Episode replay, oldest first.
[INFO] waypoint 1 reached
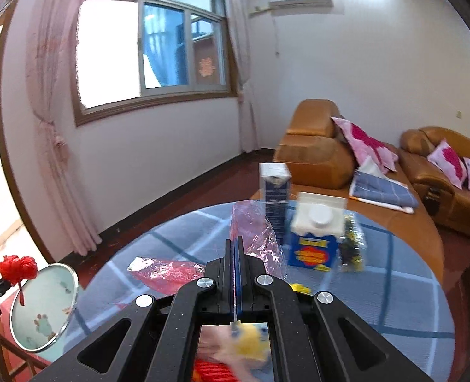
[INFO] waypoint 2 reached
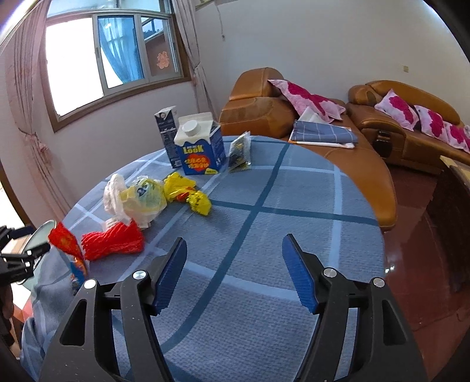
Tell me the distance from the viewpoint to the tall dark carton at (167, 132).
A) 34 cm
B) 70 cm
A) 34 cm
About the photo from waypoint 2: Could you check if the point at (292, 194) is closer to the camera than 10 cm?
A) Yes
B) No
B) No
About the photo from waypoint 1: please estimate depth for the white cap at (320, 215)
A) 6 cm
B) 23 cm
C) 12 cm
B) 23 cm
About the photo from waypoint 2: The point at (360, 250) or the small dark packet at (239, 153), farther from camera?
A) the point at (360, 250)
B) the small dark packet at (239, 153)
B) the small dark packet at (239, 153)
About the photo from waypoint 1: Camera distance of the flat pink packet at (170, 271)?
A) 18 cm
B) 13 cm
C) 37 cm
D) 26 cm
B) 13 cm
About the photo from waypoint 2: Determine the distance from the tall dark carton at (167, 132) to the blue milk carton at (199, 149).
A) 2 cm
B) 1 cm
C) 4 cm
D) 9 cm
D) 9 cm
